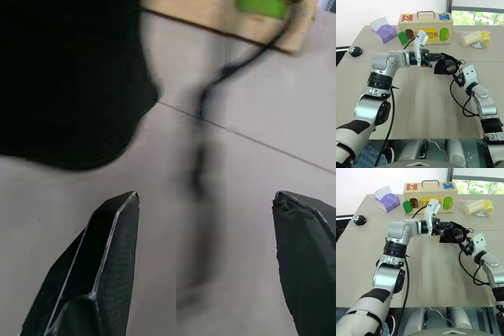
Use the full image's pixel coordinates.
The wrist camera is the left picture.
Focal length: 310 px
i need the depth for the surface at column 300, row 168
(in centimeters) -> 17.7
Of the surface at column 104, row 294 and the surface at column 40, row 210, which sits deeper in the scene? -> surface at column 40, row 210
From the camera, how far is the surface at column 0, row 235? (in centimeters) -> 11.6
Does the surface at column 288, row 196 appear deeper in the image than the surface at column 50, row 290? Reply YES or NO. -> YES
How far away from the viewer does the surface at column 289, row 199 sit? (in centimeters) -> 8.8
